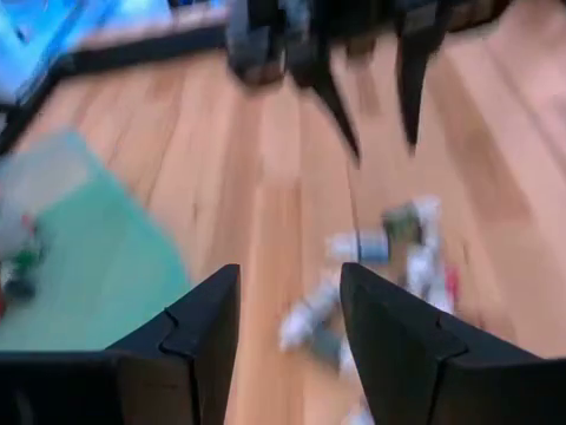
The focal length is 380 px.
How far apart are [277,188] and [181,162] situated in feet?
0.410

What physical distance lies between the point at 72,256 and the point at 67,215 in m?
0.063

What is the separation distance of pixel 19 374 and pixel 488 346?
0.212 ft

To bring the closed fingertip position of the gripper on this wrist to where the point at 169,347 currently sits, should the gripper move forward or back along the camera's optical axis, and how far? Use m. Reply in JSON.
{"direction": "back", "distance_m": 0.050}

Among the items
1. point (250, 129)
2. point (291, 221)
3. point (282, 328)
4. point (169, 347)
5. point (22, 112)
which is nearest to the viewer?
point (169, 347)

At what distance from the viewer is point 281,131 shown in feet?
1.386

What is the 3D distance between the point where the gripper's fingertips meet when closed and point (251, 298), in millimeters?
192

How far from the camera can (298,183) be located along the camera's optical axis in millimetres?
366

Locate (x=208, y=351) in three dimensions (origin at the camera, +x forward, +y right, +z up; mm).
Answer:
(66, -13, -24)

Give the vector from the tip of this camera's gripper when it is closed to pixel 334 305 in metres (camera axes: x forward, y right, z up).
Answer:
(0.156, 0.032, -0.044)

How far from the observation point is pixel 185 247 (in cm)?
33.9

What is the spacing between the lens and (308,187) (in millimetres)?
361

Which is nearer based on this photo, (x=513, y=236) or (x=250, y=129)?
(x=513, y=236)

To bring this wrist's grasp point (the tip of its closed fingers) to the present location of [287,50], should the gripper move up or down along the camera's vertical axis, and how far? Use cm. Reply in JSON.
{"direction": "up", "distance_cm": 12.7}

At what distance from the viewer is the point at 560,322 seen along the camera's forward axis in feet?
0.810

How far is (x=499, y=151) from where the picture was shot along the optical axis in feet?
1.144

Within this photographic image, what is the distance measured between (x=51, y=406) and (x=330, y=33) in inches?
10.38

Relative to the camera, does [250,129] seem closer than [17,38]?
Yes

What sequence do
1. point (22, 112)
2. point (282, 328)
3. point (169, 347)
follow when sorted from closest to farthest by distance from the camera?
point (169, 347)
point (282, 328)
point (22, 112)

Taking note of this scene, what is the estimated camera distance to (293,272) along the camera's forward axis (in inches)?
11.94

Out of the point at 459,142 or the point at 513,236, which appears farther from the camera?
the point at 459,142

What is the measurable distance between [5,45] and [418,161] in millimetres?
4143

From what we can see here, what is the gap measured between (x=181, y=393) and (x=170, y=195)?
35.4 cm

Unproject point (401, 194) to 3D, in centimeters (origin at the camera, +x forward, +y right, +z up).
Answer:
(33.6, 10.1, 1.6)

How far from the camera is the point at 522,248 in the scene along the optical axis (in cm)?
28.4

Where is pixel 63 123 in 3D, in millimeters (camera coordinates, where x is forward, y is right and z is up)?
(524, -314, 127)

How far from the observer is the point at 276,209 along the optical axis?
1.144 ft
